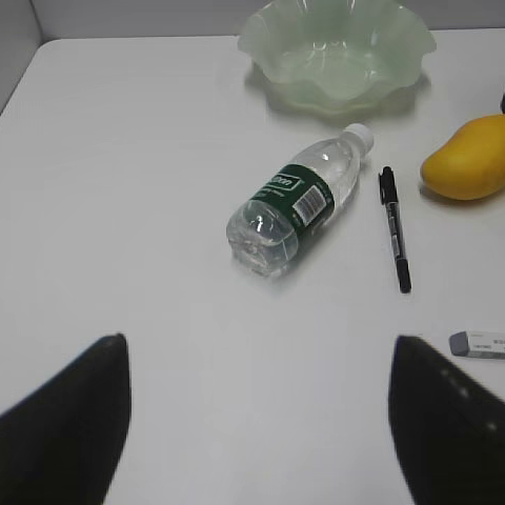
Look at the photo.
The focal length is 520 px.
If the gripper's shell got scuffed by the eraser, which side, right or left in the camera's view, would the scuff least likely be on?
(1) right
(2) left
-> (2) left
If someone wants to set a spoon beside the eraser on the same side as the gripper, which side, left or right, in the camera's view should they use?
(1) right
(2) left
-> (2) left
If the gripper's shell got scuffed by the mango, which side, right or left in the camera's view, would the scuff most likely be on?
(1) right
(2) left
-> (1) right
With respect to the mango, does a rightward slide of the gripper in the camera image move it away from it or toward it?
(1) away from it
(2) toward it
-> (2) toward it
